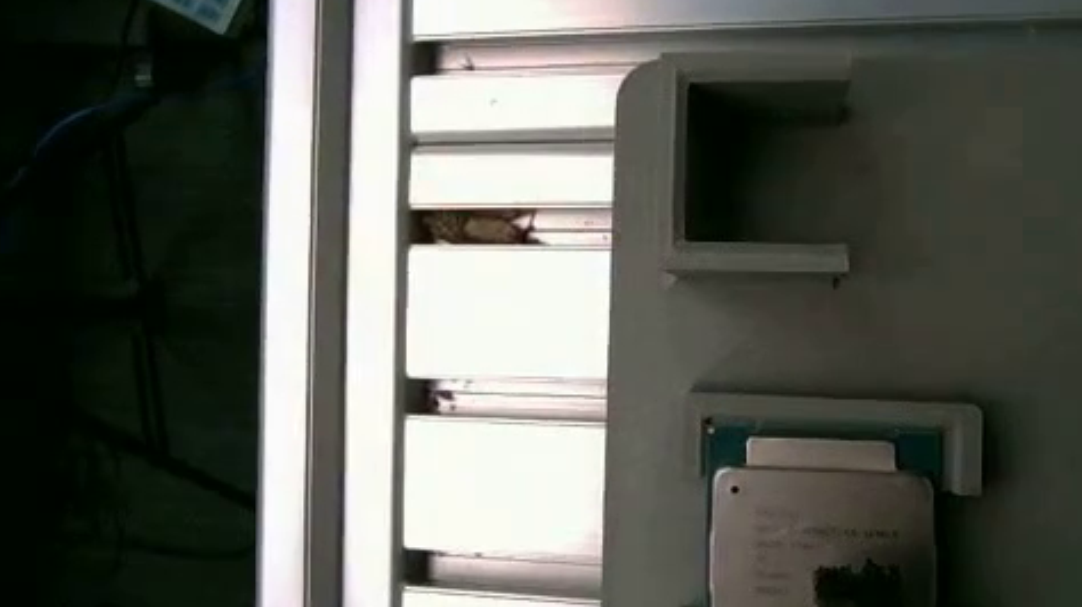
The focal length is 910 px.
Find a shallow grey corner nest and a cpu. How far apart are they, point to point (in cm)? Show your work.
Shallow grey corner nest: pixel (838, 418), depth: about 17.9 cm
Cpu: pixel (806, 539), depth: about 17.4 cm
Gap across the image: about 2.4 cm
Depth gap = 17.9 - 17.4 = 0.5 cm
Straight-line distance = sqrt(gap across the image^2 + depth gap^2) = sqrt(2.4^2 + 0.5^2) = 2.5 cm
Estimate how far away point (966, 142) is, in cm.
18.5
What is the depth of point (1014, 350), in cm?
18.3
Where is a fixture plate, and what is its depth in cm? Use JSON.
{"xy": [1080, 391], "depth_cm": 18.0}
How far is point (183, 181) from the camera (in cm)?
117.5
